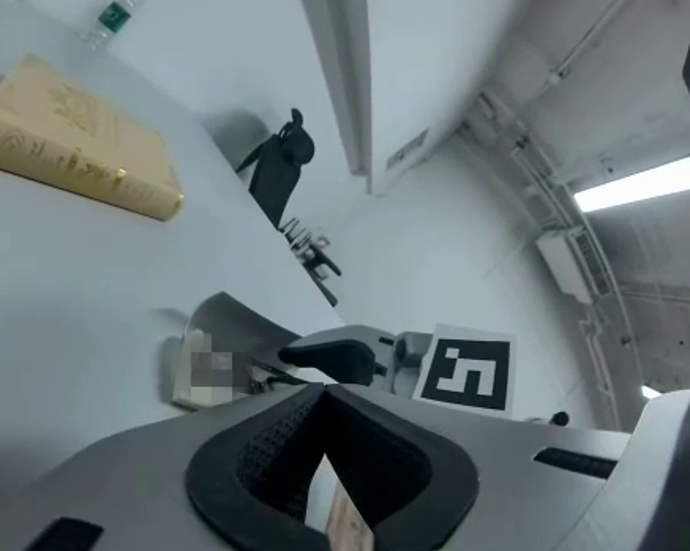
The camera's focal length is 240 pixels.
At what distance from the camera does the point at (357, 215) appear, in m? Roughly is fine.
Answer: 3.14
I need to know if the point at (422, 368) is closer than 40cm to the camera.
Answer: Yes.
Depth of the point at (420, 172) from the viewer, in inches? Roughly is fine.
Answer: 119
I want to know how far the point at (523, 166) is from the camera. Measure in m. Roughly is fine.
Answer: 2.35
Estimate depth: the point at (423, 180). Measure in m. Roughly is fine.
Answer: 3.02
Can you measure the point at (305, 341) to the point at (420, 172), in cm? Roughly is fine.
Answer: 330
